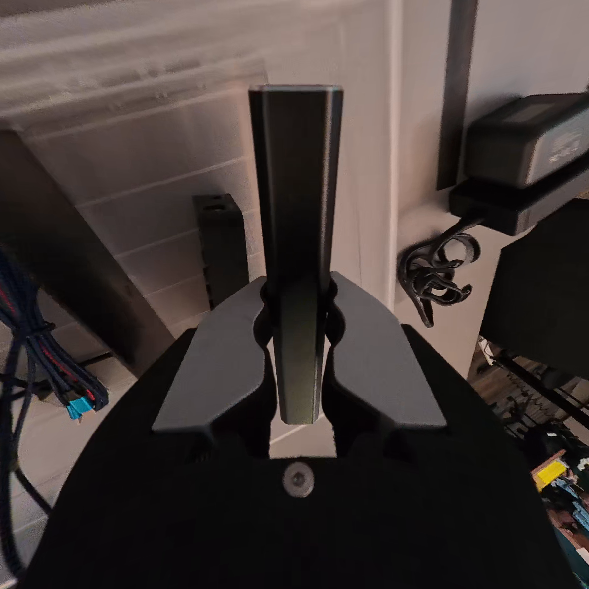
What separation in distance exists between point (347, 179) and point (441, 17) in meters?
0.115

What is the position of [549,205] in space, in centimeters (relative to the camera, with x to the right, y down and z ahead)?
(21.2, -7.4, 21.4)

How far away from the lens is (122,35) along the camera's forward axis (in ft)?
0.294

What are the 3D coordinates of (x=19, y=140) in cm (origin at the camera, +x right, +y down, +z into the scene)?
(-13.1, -7.4, 13.2)

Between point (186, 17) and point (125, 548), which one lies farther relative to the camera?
point (186, 17)

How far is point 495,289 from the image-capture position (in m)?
0.597

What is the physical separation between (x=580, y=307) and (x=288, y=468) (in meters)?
0.690

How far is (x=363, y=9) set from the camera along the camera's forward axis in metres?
0.158

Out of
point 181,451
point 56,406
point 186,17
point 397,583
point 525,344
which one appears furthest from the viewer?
point 525,344

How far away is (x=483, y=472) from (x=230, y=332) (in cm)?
7.5

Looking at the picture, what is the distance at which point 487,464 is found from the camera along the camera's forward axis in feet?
0.178

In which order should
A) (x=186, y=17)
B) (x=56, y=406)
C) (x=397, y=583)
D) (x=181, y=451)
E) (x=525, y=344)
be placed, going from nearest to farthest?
(x=397, y=583) → (x=181, y=451) → (x=186, y=17) → (x=56, y=406) → (x=525, y=344)

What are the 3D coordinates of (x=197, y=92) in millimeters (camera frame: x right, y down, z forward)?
(-54, -113, 151)

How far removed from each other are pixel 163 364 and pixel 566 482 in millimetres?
5154

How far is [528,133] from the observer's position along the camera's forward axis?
0.188 meters

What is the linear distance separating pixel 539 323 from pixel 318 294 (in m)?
0.708

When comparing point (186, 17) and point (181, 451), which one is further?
point (186, 17)

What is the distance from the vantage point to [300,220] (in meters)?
0.085

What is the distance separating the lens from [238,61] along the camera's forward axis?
151 mm

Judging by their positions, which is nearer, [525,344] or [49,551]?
[49,551]

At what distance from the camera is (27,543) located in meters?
0.260

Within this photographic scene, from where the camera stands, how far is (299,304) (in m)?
0.105

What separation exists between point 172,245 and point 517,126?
271 millimetres
